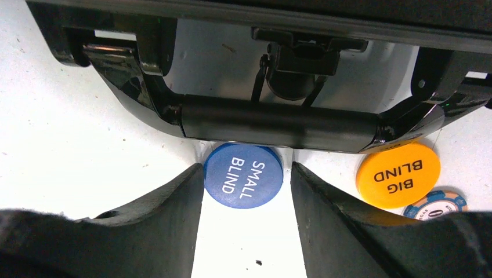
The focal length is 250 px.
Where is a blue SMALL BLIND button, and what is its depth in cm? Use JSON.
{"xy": [243, 166], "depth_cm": 13.9}
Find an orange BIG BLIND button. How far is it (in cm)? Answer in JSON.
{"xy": [398, 172], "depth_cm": 14.9}
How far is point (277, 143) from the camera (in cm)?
12.1
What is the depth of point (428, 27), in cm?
6.7
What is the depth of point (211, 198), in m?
0.162
